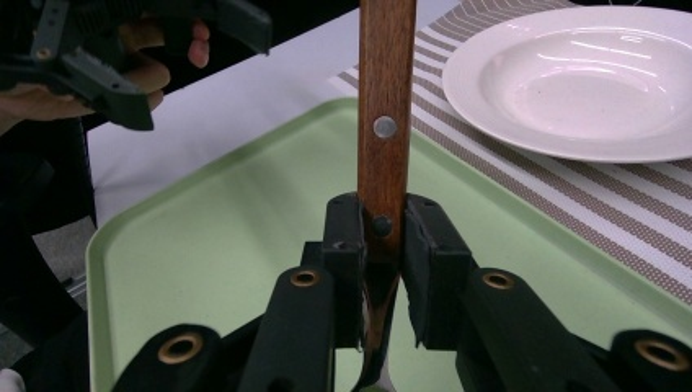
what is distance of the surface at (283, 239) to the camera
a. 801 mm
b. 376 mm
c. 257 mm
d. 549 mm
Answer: c
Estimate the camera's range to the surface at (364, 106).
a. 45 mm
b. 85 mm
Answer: b
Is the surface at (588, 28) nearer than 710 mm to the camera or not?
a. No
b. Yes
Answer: b
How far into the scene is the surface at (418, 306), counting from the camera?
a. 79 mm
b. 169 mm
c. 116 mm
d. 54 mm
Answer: a
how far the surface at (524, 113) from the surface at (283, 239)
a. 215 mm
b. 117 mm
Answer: a
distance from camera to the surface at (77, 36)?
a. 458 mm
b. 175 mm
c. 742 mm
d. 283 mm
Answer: b
